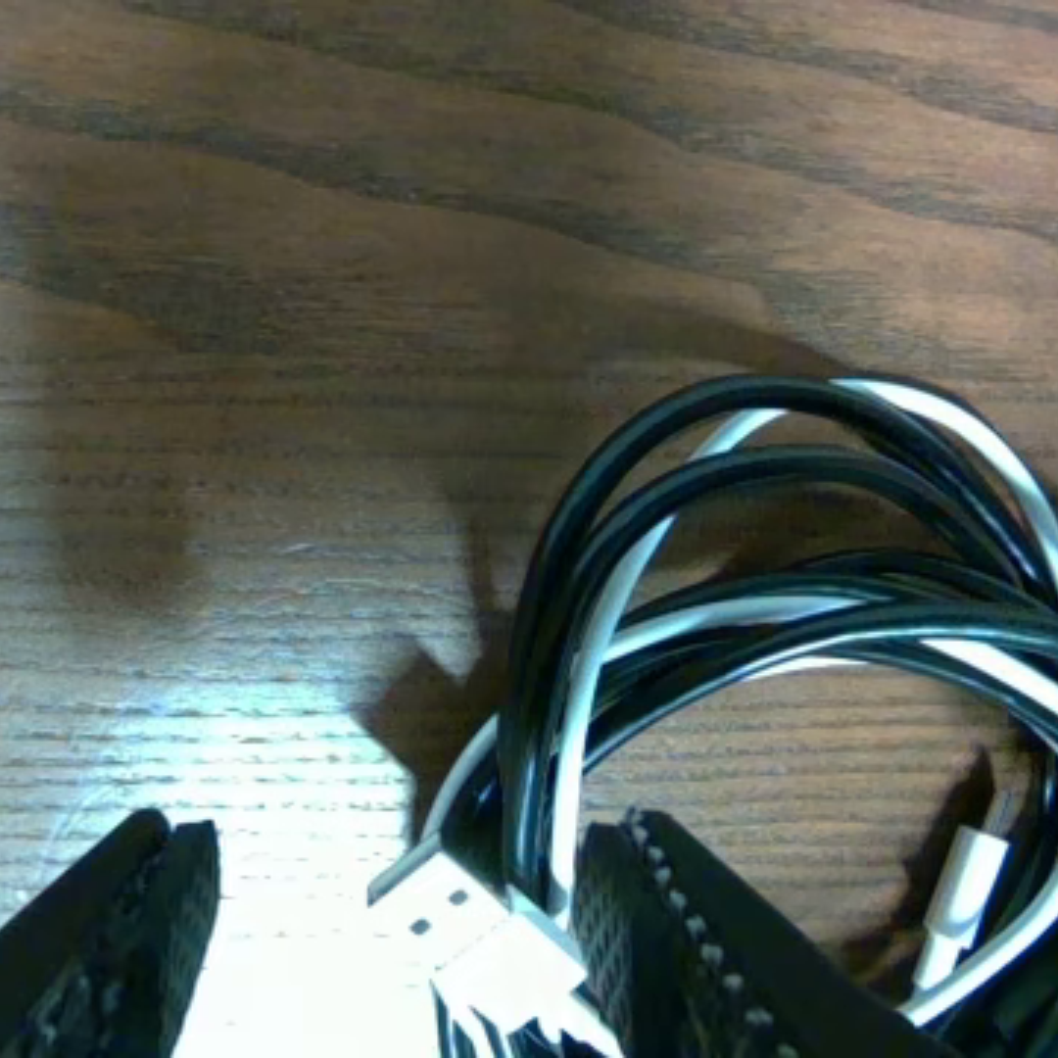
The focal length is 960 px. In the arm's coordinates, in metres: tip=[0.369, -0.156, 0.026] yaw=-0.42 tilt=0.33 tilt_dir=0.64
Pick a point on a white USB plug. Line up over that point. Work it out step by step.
White USB plug: pixel (451, 906)
Where the gripper would land: (352, 735)
Offset right in the image ≈ 0.009 m
Offset up in the image ≈ -0.013 m
Image right, in the arm's axes = (cos(yaw), sin(yaw)) = (cos(-0.42), sin(-0.42)) = (0.913, -0.408)
Image up, in the arm's axes = (-sin(yaw), cos(yaw)) = (0.408, 0.913)
Move = offset right × image right + offset up × image up = 0.009 × (0.913, -0.408) + (-0.013) × (0.408, 0.913) = (0.003, -0.016) m
Target = tip + move = (0.369, -0.156) + (0.003, -0.016) = (0.372, -0.172) m
Length of the move = √(0.003² + (-0.016)²) = 0.016 m
Already lined up (within 0.02 m)? 0.016 < 0.02, so yes
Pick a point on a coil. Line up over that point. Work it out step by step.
Coil: pixel (839, 633)
Where the gripper would land: (352, 735)
Offset right in the image ≈ 0.058 m
Offset up in the image ≈ 0.017 m
Image right, in the arm's axes = (cos(yaw), sin(yaw)) = (cos(-0.42), sin(-0.42)) = (0.913, -0.408)
Image up, in the arm's axes = (-sin(yaw), cos(yaw)) = (0.408, 0.913)
Move = offset right × image right + offset up × image up = 0.058 × (0.913, -0.408) + 0.017 × (0.408, 0.913) = (0.060, -0.008) m
Target = tip + move = (0.369, -0.156) + (0.060, -0.008) = (0.429, -0.164) m
Length of the move = √(0.060² + (-0.008)²) = 0.061 m
Already lined up (within 0.02 m)? 0.061 ≥ 0.02, so no
